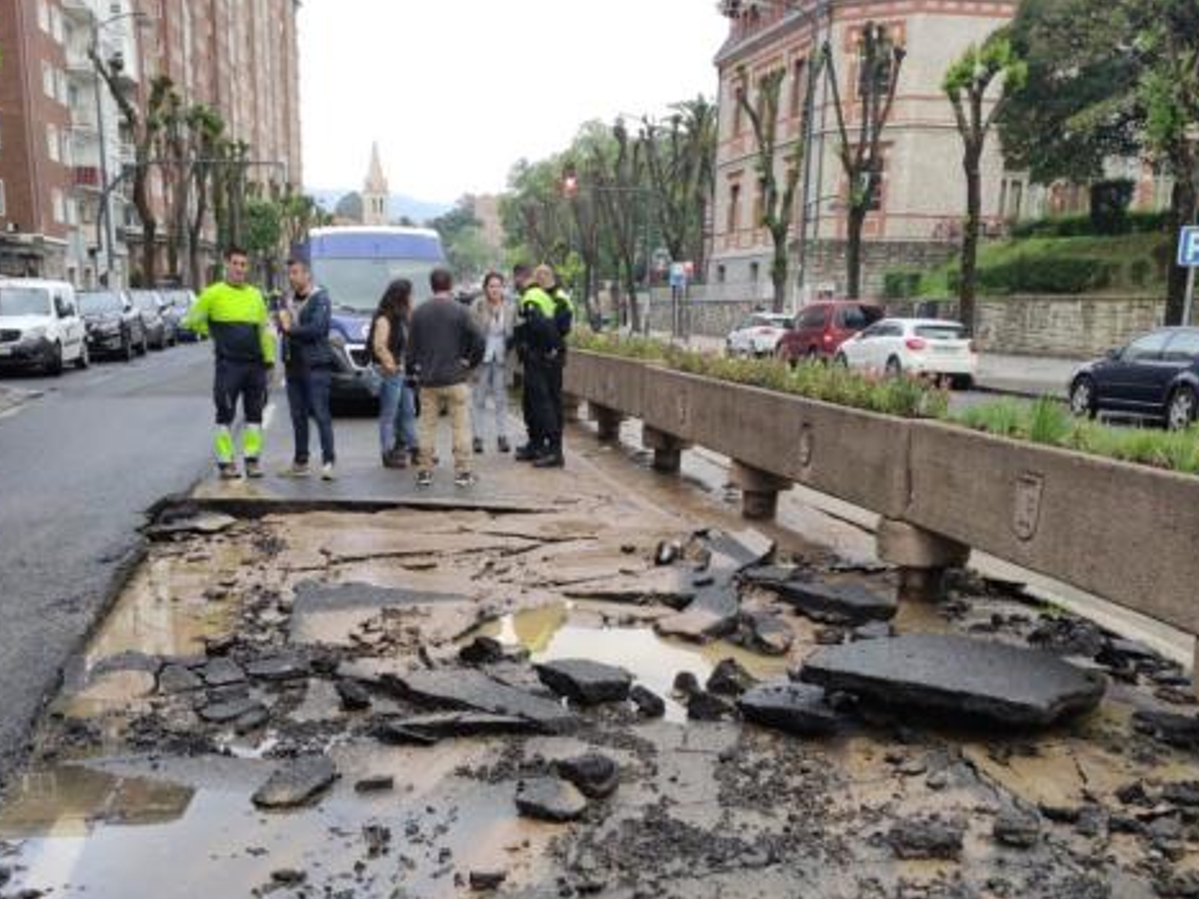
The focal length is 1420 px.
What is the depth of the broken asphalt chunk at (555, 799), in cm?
478.9
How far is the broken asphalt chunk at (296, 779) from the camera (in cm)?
499.2
